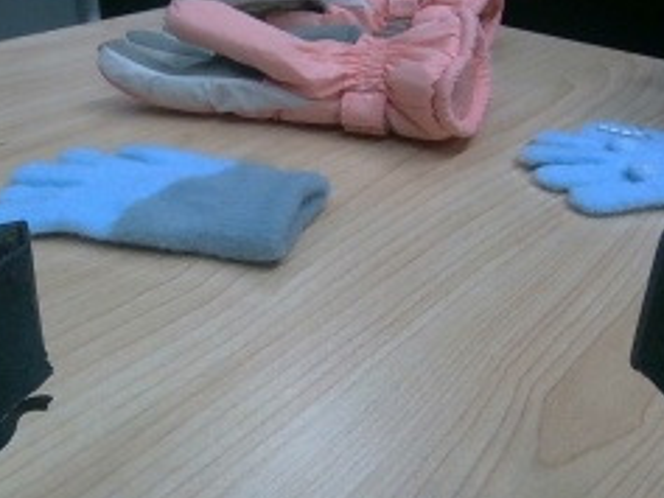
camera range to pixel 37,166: 259mm
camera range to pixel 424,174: 284mm
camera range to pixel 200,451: 155mm
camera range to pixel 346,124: 304mm
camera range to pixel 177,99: 319mm
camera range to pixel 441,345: 192mm
